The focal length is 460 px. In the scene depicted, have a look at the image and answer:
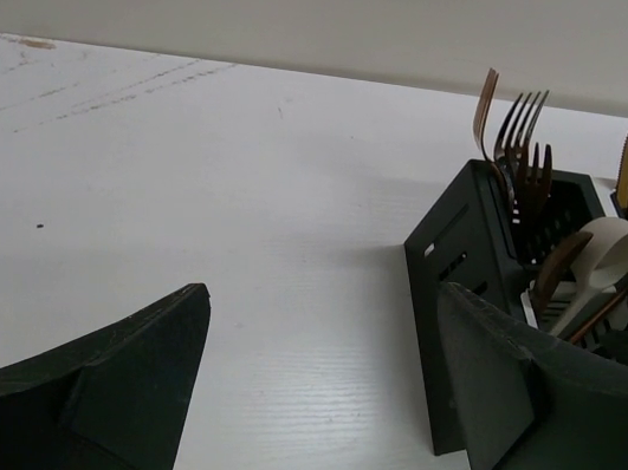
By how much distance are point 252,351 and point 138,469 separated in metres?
0.260

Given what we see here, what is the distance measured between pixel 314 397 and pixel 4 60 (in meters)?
0.416

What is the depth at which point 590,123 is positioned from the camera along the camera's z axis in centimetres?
60.9

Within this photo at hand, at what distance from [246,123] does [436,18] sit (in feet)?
0.755

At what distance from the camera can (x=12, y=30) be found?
1.503ft

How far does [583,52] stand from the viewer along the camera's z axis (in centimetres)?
54.2

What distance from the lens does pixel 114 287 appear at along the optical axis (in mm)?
359

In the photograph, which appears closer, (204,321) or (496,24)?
(204,321)

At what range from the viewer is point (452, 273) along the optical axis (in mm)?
343

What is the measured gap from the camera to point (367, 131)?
503mm

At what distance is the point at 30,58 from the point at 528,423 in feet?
1.718

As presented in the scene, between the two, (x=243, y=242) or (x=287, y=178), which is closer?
(x=243, y=242)

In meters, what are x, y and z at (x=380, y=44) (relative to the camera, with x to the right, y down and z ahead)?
(0.073, -0.210, 0.509)

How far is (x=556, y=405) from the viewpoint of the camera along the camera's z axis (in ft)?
0.216

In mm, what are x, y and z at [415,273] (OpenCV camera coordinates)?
(90, 34, 406)

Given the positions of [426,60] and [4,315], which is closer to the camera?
[4,315]

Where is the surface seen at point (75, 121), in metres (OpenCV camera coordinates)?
(-0.215, -0.103, 0.428)

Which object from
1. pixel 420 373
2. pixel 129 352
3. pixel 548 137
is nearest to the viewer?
pixel 129 352

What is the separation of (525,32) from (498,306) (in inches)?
14.75

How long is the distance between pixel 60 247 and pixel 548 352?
1.217 feet

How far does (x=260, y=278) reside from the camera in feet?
1.277

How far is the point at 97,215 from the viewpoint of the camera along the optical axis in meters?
0.386

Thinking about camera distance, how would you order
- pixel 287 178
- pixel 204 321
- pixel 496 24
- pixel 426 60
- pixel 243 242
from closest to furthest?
pixel 204 321
pixel 243 242
pixel 287 178
pixel 496 24
pixel 426 60
